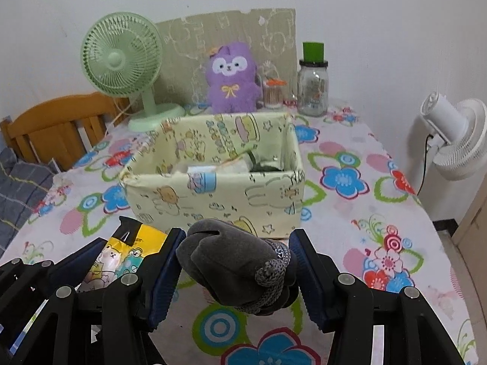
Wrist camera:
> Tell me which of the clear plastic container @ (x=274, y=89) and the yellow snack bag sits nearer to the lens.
the yellow snack bag
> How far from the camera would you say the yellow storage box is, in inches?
9.1 in
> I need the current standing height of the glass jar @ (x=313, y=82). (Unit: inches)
5.1 in
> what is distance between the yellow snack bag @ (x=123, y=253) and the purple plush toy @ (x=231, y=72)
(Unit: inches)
20.7 in
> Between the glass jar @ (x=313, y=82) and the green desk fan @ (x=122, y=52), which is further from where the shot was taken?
the glass jar
